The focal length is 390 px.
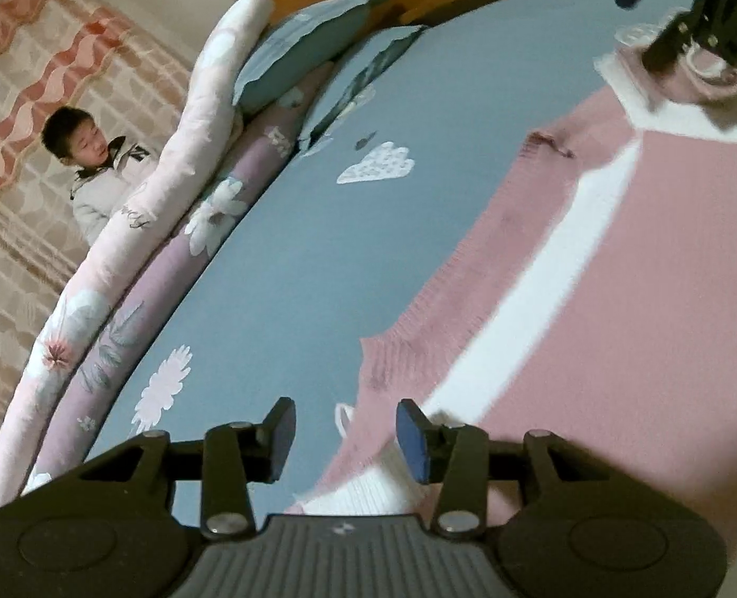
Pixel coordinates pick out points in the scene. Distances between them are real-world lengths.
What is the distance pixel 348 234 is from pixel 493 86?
23.6 cm

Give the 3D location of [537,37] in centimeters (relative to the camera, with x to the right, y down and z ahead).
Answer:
(22.3, -33.8, 39.0)

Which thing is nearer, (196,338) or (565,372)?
(565,372)

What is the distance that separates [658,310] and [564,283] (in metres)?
0.051

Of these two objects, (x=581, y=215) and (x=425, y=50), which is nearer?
(x=581, y=215)

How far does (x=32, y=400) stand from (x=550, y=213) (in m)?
0.914

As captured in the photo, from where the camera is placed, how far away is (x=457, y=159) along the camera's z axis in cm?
32.7

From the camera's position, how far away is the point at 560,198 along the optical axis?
0.215m

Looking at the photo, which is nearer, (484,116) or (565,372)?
(565,372)

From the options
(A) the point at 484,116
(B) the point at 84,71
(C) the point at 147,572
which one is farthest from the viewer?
(B) the point at 84,71

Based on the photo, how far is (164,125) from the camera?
69.82 inches

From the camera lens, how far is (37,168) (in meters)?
1.423

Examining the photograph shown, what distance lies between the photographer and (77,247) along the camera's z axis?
64.36 inches

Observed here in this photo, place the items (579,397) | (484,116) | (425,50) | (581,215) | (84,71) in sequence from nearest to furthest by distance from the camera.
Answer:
1. (579,397)
2. (581,215)
3. (484,116)
4. (425,50)
5. (84,71)

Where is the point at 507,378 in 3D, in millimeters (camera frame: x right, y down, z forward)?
(62, 35, 164)

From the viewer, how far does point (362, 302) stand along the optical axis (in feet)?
0.961

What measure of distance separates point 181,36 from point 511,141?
7.456 ft

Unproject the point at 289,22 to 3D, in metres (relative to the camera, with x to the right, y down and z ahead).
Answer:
(-0.155, -0.585, 0.669)

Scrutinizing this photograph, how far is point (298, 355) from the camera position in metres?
0.305

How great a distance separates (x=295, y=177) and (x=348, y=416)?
1.648 feet

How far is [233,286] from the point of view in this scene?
511mm

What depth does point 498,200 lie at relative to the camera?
0.829 ft

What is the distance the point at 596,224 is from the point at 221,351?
14.85 inches
